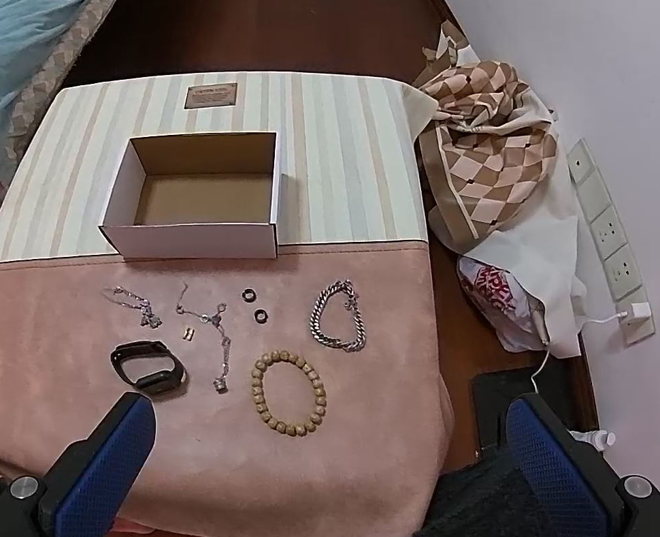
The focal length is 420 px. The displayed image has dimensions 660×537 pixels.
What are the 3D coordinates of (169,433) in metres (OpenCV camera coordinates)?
(-0.154, 0.156, 0.358)

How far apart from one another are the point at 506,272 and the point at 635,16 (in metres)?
0.580

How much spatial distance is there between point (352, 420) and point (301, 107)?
0.408m

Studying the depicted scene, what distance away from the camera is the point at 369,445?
0.369 metres

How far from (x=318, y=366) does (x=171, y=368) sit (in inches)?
5.74

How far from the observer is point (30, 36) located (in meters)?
0.505

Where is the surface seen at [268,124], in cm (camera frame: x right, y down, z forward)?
(-8.2, -19.1, 53.3)

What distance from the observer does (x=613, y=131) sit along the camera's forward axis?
0.666m

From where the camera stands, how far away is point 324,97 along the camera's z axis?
1.843 ft

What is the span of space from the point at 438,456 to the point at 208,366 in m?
0.241

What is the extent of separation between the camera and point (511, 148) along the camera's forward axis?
0.825m

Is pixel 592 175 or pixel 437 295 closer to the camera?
pixel 592 175

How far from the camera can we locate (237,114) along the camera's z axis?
538 mm

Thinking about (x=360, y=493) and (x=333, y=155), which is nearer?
(x=360, y=493)

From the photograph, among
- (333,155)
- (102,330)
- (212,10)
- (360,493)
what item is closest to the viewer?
(360,493)

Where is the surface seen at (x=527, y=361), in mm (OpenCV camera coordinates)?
(446, 208, 860)

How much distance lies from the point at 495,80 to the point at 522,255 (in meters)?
0.414

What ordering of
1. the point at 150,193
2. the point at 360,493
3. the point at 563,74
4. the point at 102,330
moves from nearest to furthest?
the point at 360,493
the point at 102,330
the point at 150,193
the point at 563,74

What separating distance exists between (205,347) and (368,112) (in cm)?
37.6

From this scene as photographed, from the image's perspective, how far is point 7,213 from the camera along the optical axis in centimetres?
45.0

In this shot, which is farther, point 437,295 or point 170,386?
point 437,295

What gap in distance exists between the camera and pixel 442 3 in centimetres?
142.0

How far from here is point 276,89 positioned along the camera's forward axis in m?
0.565
